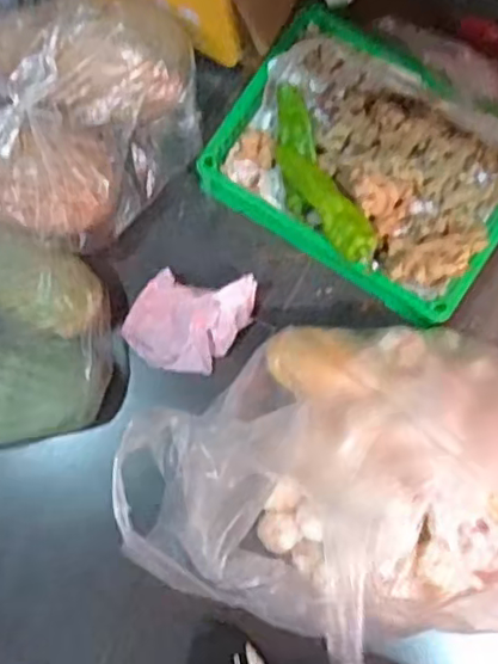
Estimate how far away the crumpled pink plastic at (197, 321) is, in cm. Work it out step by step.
Edges: (124, 321), (252, 321)
Actual size ≈ 18.6 cm
Size in the image = 252 − 124 = 128 px
Focal length ≈ 720 px
Depth = focal length × actual size / size in the image = 720 × 18.6 / 128 = 104.6 cm
